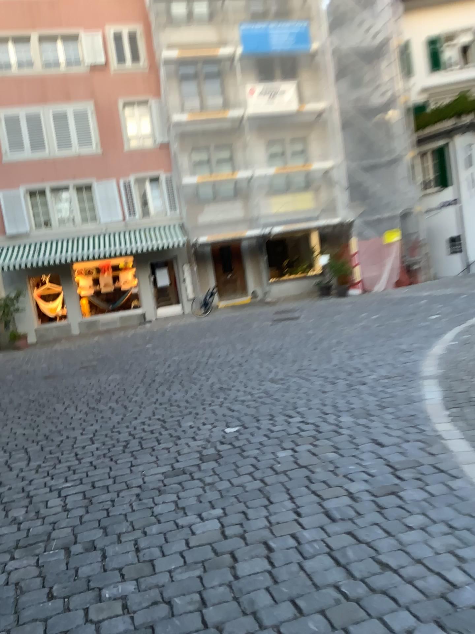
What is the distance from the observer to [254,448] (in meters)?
3.96

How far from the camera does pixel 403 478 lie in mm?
3119

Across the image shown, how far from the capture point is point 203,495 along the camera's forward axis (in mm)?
3230

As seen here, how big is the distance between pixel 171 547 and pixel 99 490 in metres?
1.02

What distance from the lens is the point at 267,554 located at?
2.47 m

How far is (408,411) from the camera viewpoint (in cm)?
439

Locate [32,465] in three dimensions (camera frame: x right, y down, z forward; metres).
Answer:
(-1.62, 1.23, 4.16)

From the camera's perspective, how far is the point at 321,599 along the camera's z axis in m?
2.10

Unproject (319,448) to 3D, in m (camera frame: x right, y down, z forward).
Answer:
(0.60, 0.99, 3.78)

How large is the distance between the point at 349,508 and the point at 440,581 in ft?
2.46

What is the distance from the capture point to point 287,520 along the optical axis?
9.12ft

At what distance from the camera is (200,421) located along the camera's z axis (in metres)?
4.83

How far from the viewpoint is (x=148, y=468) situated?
3803 millimetres

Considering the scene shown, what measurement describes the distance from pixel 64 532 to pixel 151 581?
0.83m

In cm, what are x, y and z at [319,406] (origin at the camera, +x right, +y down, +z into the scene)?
(76, 88, 484)
